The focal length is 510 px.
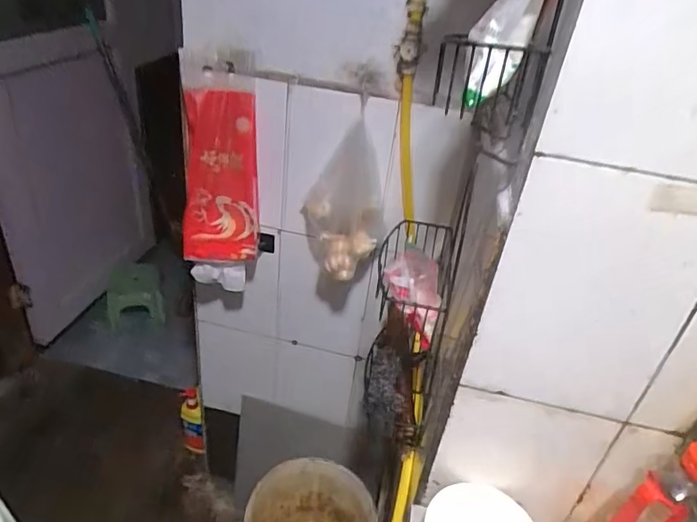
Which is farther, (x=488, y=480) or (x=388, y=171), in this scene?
(x=388, y=171)

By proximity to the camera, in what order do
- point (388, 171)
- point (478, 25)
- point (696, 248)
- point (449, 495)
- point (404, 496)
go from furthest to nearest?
point (388, 171)
point (404, 496)
point (449, 495)
point (478, 25)
point (696, 248)

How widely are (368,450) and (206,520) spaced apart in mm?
542

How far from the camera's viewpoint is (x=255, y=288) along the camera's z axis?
114.1cm

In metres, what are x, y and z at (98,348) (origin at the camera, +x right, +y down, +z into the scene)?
(-0.981, 0.342, 2.004)

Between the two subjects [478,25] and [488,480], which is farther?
[488,480]

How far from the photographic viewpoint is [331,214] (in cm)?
94.5

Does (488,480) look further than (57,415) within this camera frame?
No

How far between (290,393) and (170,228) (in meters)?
1.040

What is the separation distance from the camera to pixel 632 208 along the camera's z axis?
18.68 inches

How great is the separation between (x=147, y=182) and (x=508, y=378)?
1717mm

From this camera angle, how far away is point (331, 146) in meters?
1.058

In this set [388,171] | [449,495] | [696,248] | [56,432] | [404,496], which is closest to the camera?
[696,248]

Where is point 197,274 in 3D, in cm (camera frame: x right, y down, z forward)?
(-30.1, 2.8, 101.4)

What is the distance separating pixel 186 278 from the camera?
2.011 m

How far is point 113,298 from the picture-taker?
6.656 feet

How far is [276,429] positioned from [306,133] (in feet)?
2.550

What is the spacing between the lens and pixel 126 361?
1.990 metres

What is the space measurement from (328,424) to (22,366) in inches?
43.70

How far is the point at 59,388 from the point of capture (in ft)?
5.539

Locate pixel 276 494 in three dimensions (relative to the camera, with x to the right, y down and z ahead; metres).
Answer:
(-0.189, 0.615, 1.343)

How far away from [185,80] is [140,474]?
1212 mm

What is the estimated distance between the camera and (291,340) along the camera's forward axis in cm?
119.0
